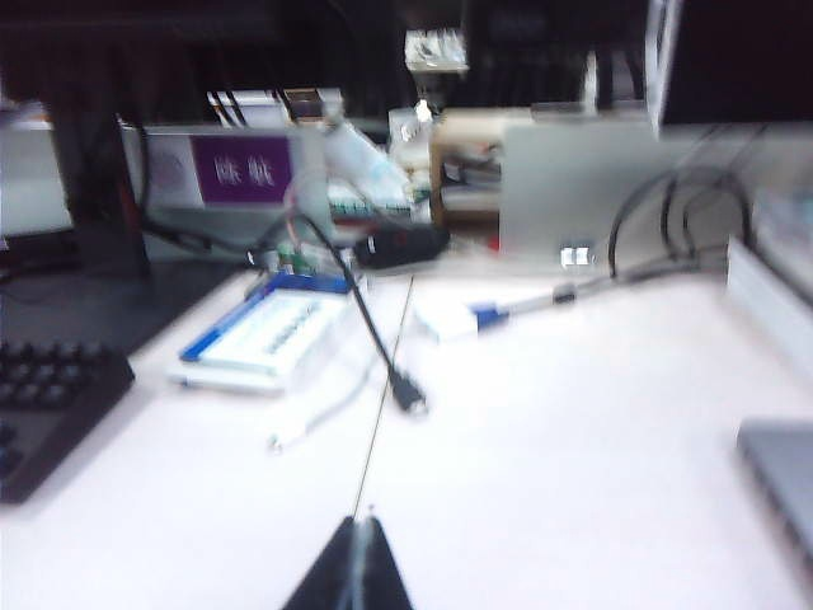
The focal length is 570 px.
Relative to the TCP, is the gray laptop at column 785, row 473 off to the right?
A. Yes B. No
A

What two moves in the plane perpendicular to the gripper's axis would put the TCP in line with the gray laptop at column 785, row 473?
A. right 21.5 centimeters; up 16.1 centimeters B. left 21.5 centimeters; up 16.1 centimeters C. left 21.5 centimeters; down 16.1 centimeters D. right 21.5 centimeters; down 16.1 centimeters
D

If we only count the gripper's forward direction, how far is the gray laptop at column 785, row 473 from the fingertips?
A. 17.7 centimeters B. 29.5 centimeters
A

